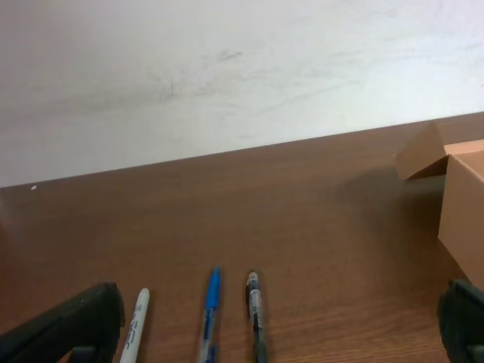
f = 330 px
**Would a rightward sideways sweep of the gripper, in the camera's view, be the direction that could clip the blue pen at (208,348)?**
no

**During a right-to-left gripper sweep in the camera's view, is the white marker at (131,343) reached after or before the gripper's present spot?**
after

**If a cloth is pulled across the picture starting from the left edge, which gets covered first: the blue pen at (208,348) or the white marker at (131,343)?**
the white marker

